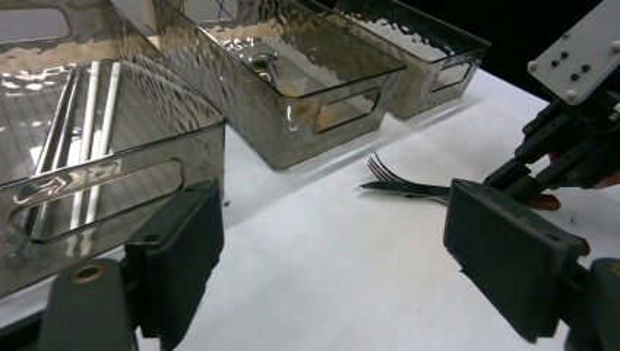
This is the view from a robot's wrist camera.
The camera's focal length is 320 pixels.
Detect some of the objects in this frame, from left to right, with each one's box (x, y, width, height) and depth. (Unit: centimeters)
clear gray plastic bin: [0, 0, 227, 297]; 29.3 cm
white straw: [67, 61, 32, 195]; 28.1 cm
white straw: [80, 61, 41, 195]; 26.4 cm
clear gray plastic bin: [155, 0, 250, 170]; 40.3 cm
metal spoon: [250, 53, 29, 38]; 42.0 cm
clear gray plastic bin: [298, 0, 192, 120]; 34.5 cm
knife: [360, 181, 202, 30]; 29.5 cm
silver fork: [361, 152, 88, 51]; 30.1 cm

